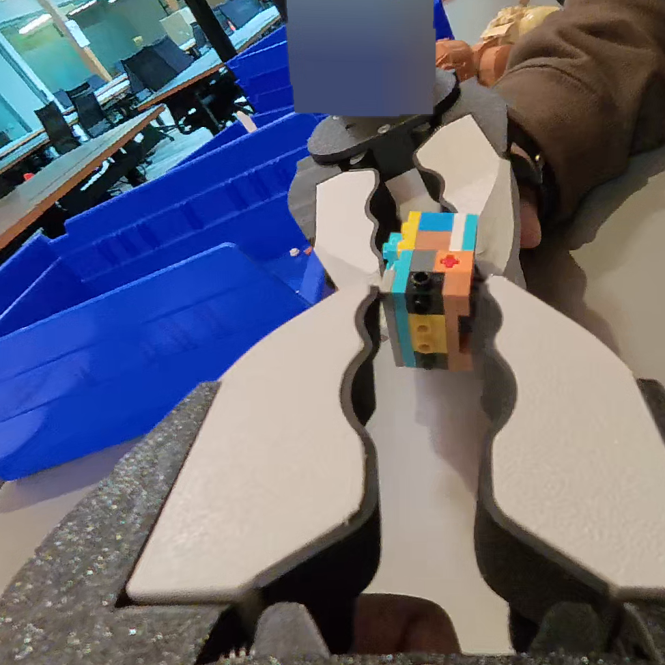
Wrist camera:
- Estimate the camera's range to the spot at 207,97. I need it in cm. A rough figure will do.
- The camera is 433 centimeters from the spot at 207,97.
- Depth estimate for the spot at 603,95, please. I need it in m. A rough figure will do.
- Around 0.30 meters.
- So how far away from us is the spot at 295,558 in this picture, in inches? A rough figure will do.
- Maybe 3 inches.
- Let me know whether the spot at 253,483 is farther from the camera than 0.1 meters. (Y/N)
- N.
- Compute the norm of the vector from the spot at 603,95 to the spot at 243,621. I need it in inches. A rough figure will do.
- About 13 inches apart.
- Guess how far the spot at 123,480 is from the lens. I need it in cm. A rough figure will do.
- 8 centimeters, roughly.
